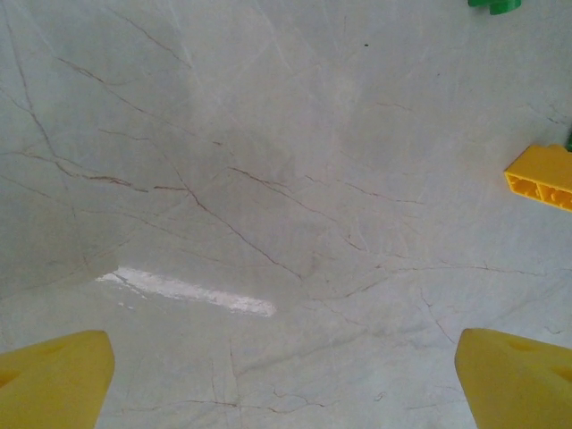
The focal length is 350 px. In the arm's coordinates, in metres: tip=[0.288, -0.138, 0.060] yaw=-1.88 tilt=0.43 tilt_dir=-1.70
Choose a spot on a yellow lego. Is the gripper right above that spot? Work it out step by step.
Yellow lego: pixel (539, 176)
Spot straight below the gripper: (234, 272)
Offset right in the image ≈ 0.136 m
Offset up in the image ≈ 0.025 m
Image right, in the arm's axes = (cos(yaw), sin(yaw)) = (cos(-1.88), sin(-1.88)) = (-0.304, -0.953)
Image up, in the arm's axes = (-sin(yaw), cos(yaw)) = (0.953, -0.304)
Move = offset right × image right + offset up × image up = 0.136 × (-0.304, -0.953) + 0.025 × (0.953, -0.304) = (-0.018, -0.137) m
Goal = tip + move = (0.288, -0.138) + (-0.018, -0.137) = (0.270, -0.275) m
Distance to move = √((-0.018)² + (-0.137)²) = 0.138 m
Lined up (within 0.02 m)? 0.138 ≥ 0.02, so no
